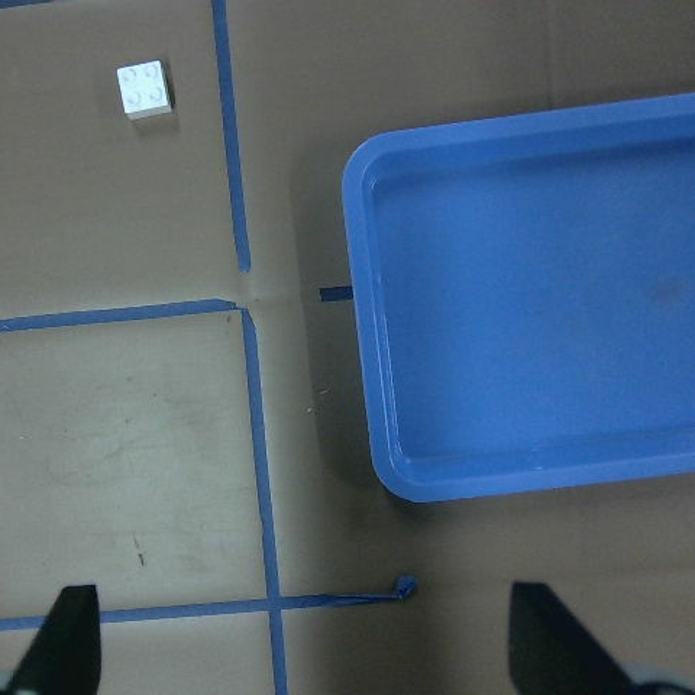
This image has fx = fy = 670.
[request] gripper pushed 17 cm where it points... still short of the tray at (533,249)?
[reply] yes
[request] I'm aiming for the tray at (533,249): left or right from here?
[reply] Hmm, right.
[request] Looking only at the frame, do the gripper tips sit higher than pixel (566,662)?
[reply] Yes.
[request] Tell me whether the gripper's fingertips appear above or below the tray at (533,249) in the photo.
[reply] In the photo, the gripper's fingertips are below the tray at (533,249).
